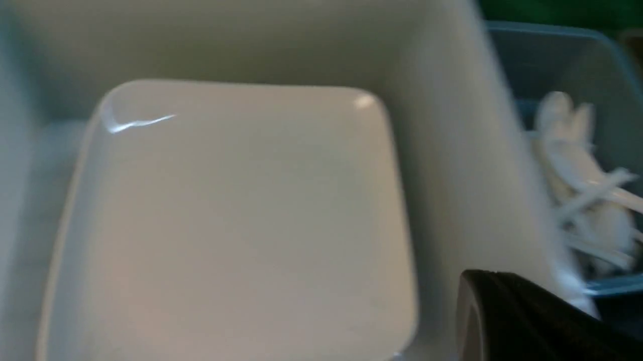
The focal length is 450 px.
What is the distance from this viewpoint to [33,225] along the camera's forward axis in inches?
14.89

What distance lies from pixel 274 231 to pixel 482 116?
0.585 ft

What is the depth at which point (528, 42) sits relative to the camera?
501 mm

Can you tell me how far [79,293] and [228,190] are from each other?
12.2cm

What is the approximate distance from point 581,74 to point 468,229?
29.8 cm

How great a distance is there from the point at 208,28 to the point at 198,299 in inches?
8.47

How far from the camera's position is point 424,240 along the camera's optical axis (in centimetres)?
40.2

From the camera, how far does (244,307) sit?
31.7 centimetres

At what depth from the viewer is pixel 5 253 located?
361 millimetres

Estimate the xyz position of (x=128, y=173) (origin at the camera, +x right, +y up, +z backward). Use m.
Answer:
(-0.147, 0.010, -0.343)

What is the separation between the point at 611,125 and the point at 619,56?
79 millimetres

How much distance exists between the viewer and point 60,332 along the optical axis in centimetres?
27.8

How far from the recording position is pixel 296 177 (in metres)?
0.368

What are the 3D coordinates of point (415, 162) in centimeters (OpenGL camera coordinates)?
(8.4, 2.2, -41.6)

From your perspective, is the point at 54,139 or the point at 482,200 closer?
the point at 482,200

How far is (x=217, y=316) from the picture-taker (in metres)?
0.311

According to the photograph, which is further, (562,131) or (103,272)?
(562,131)

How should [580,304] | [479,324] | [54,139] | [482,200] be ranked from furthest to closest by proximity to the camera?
[54,139] > [482,200] > [580,304] > [479,324]

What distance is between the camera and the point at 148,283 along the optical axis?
1.026ft

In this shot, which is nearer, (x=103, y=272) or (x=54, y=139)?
(x=103, y=272)

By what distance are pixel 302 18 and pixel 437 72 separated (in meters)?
0.123

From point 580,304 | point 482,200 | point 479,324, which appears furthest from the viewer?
point 482,200

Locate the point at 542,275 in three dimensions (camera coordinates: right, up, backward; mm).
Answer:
(136, -56, -282)
